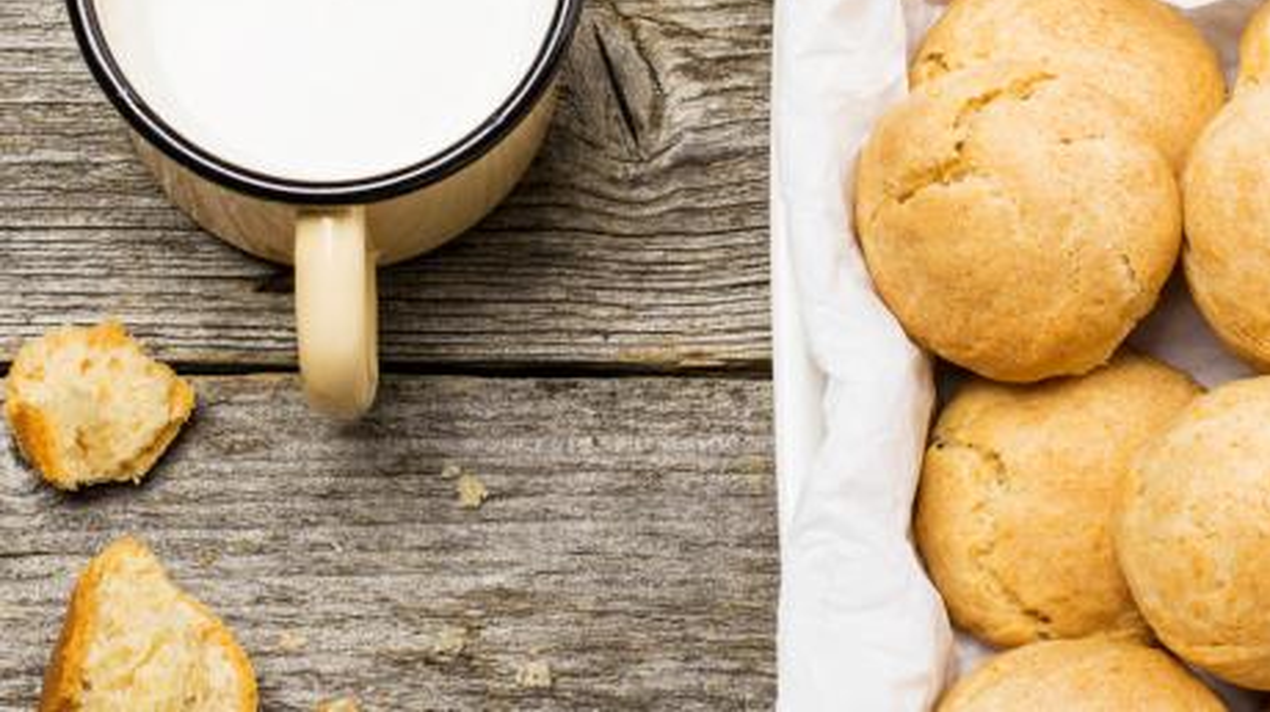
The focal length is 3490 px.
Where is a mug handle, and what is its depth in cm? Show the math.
Position in the image: (335, 310)
Endpoints: (329, 211), (343, 418)
Apparent size = √((343 − 329)² + (418 − 211)²) = 207 px
Physical size ≈ 3.4 cm
Distance = focal length × physical size ÷ apparent size = 3490 × 3.4 ÷ 207 = 57.3 cm
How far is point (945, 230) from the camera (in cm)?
55.5
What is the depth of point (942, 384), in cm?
59.5
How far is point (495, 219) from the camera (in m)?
0.644
